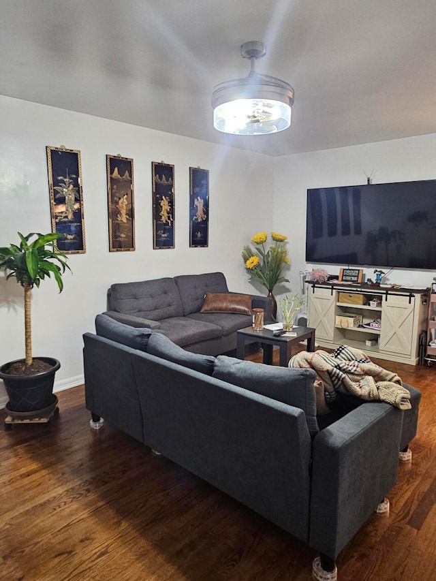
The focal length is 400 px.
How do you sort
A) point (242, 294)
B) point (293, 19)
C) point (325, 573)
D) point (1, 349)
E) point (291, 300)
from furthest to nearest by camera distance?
1. point (291, 300)
2. point (242, 294)
3. point (1, 349)
4. point (293, 19)
5. point (325, 573)

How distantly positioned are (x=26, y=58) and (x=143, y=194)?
1.90 metres

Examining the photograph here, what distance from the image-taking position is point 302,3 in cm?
187

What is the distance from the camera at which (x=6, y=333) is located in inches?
134

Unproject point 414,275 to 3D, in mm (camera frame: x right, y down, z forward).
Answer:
(2296, -175, 4730)

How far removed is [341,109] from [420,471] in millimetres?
2917

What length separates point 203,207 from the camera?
16.4 feet

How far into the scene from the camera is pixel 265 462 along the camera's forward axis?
5.94ft

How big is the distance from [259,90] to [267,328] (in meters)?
2.22

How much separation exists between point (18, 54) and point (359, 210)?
156 inches

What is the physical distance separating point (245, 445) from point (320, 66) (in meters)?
2.34

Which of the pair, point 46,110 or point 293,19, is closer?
point 293,19

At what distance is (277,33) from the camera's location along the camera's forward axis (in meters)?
2.15

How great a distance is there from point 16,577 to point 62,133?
10.7 feet

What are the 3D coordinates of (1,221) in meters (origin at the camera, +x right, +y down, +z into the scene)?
(-1.76, -0.56, 3.28)

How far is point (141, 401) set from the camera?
97.3 inches

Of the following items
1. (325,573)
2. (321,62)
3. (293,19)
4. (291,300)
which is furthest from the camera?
(291,300)

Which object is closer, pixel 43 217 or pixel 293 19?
pixel 293 19

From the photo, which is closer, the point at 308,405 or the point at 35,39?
the point at 308,405

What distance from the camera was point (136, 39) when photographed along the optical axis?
2.24 meters

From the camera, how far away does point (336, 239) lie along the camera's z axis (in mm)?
5316

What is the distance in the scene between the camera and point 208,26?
82.4 inches

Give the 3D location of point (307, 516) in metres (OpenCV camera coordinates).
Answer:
(0.38, 0.95, 1.71)
